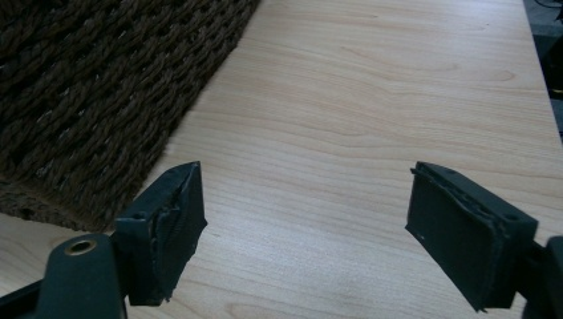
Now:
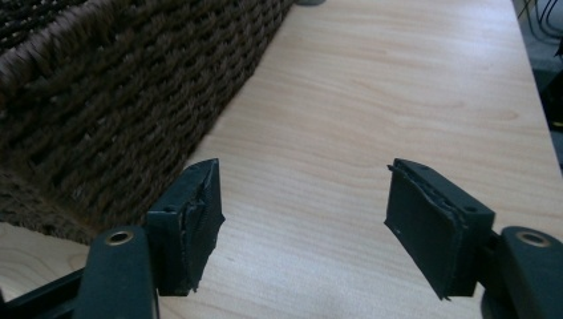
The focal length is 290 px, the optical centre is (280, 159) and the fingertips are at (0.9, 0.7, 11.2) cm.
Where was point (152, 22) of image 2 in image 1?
out of view
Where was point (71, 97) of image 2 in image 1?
[21, 65]
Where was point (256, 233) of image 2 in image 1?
[243, 207]
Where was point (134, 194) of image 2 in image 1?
[112, 173]
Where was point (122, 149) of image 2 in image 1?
[92, 124]
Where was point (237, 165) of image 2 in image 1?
[221, 140]
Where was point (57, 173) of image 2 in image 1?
[16, 149]
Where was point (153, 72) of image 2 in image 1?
[120, 40]
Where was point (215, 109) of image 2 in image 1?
[196, 83]
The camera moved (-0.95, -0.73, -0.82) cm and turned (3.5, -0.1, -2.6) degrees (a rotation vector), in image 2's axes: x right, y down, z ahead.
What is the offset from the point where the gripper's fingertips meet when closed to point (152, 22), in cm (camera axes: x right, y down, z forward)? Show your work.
Match in image 1: out of view, so can't triangulate
Depth ≈ 15.1 cm
Right of the camera = (x - centre x) * depth / focal length = (152 - 280) * 15.1 / 290 = -6.7 cm
Down from the camera = (y - centre y) * depth / focal length = (22 - 159) * 15.1 / 290 = -7.1 cm
From the fingertips = (right, down, depth) - fingertips = (-6.7, -7.1, 15.1) - (0.9, 0.7, 11.2) = (-7.6, -7.8, 3.9) cm
Is that point where the fingertips would close? no
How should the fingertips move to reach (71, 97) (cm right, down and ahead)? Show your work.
Match in image 1: (21, 65)
Lens distortion: small
Without the rotation = (21, 65) rotated by (-3.5, 0.1, 2.6) degrees = (31, 73)
Shift in x = 31 - 71 = -40 px
Pixels from centre = 31 - 280 = -249 px
Depth = (focal length * move right - pixels from centre * move ahead) / shift = (290 * (-0.95) - (-249) * (-0.82)) / (-40) = (-275.5 - 204.18) / (-40) = -479.68 / (-40) = 12.0 cm
Right of the camera ≈ -8.8 cm
Down from the camera ≈ -2.6 cm
From the fingertips = (right, down, depth) - fingertips = (-8.8, -2.6, 12.0) - (0.9, 0.7, 11.2) = (-9.7, -3.3, 0.8) cm
Is that point where the fingertips would close? no
